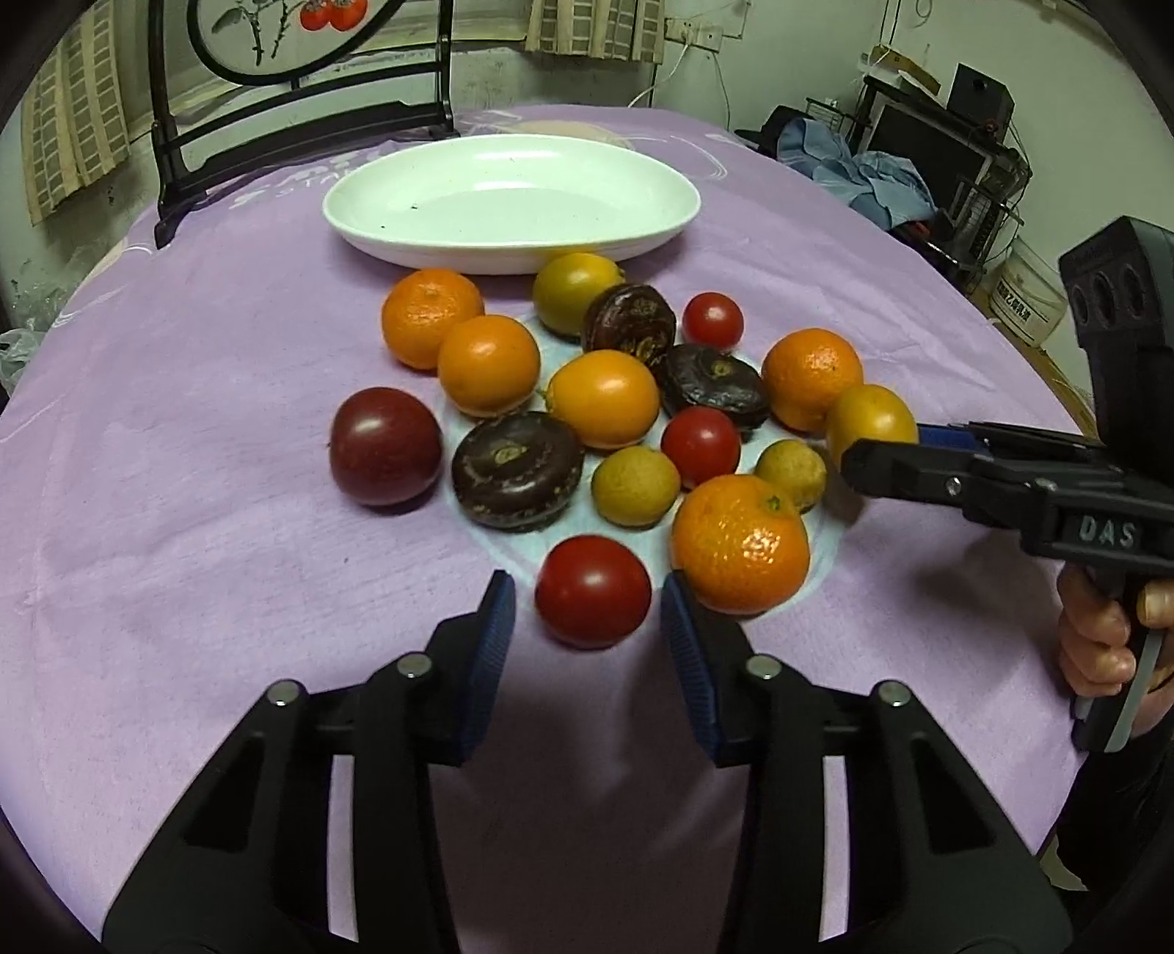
Operator: Could you tell me the width of the small red tomato at pixel column 593, row 591? Use a full sentence.
Robot: The physical width of the small red tomato at pixel column 593, row 591 comes out to 3.0 cm.
Operator: Which of the empty white oval dish at pixel column 366, row 213 and the small red tomato at pixel column 593, row 591 is the camera farther from? Use a full sentence.
Robot: Of the pair the empty white oval dish at pixel column 366, row 213 and the small red tomato at pixel column 593, row 591, the one farther out is the empty white oval dish.
Operator: Compute the depth of the mandarin at pixel column 739, row 543 in camera coordinates. Use a full sentence.
Robot: Relative to the camera, the mandarin at pixel column 739, row 543 sits at a depth of 11.3 cm.
